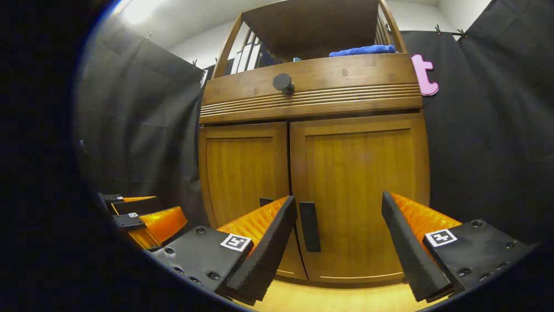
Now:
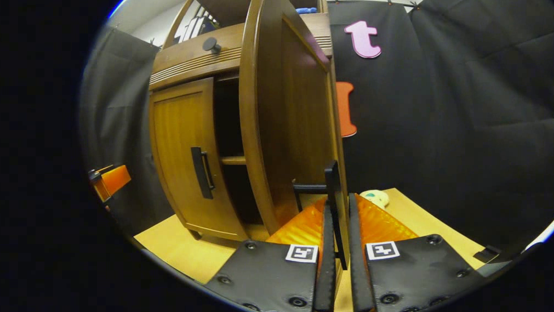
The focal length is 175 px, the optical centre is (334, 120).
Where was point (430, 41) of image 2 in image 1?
[482, 74]
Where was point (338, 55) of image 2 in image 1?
hidden
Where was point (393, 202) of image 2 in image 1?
hidden
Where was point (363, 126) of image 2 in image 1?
hidden
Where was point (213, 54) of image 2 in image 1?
[284, 94]
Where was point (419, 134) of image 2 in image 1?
[474, 171]
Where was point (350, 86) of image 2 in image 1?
hidden
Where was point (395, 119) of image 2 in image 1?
[453, 157]
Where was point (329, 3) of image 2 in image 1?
[383, 37]
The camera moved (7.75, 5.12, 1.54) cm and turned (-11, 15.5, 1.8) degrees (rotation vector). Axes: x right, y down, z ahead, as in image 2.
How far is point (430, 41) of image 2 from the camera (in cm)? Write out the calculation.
Match in image 1: (482, 74)
Lens distortion: too large to triangulate
Depth by eye ≈ 91.6 cm
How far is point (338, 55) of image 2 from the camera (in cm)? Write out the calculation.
Match in image 1: hidden, so can't triangulate
Depth by eye ≈ 92.8 cm
